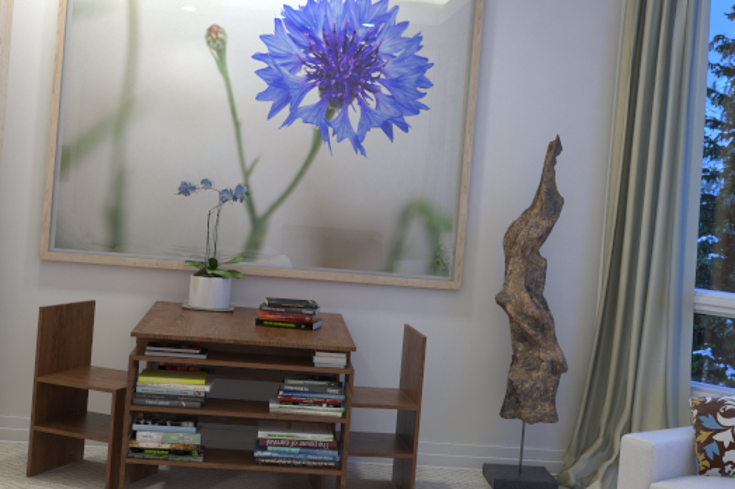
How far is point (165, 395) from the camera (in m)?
4.149
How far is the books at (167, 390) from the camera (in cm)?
416.5
